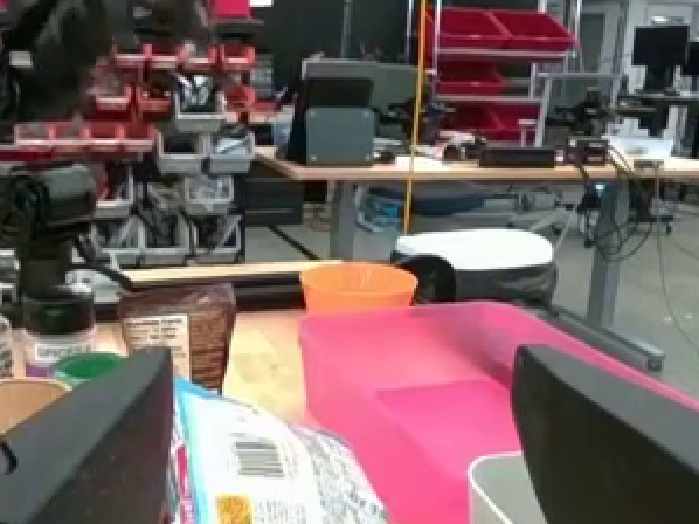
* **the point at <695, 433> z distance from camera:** 8.0 cm
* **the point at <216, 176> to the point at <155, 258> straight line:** 32.9 cm
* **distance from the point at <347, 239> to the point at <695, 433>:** 286.0 cm
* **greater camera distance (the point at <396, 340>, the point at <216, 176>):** the point at <216, 176>
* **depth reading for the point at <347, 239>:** 293.7 cm
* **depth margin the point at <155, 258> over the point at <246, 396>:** 176.3 cm
